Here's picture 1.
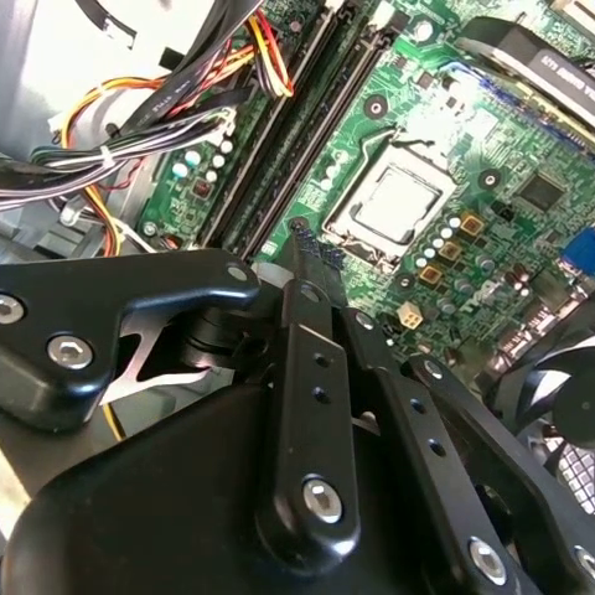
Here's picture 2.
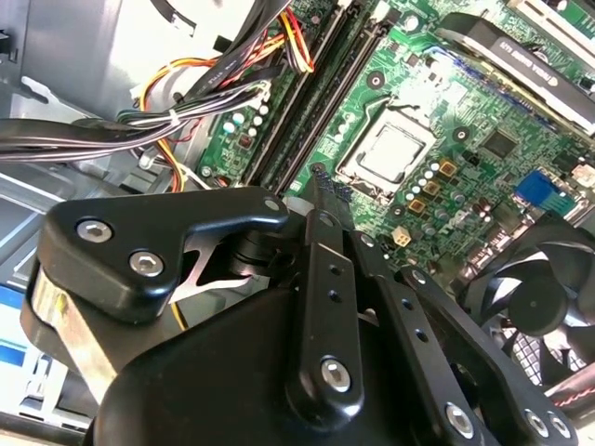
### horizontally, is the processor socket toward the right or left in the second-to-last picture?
right

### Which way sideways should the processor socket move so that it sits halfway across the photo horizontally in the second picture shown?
left

